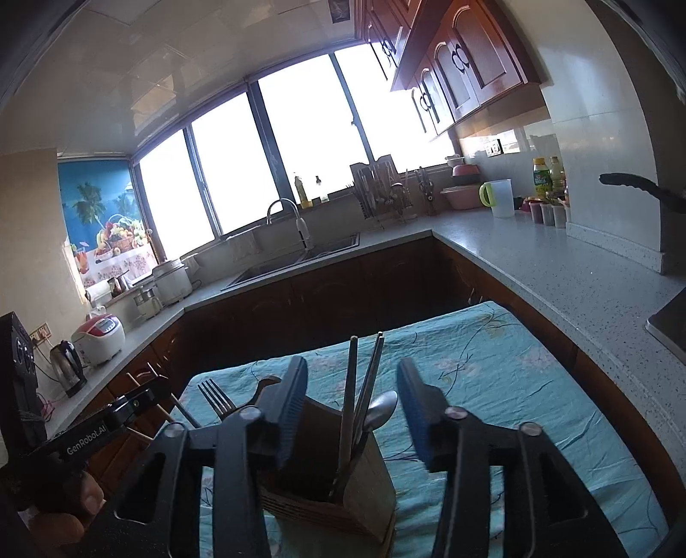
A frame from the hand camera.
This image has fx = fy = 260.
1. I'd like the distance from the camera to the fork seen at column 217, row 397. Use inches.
9.3
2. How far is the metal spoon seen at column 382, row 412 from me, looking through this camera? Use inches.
6.4
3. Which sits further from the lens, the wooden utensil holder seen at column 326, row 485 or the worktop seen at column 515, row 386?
worktop
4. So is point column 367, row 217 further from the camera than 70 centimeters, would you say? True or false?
True.
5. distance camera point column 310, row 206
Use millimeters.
1650
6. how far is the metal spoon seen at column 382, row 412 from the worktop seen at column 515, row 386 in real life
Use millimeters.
260
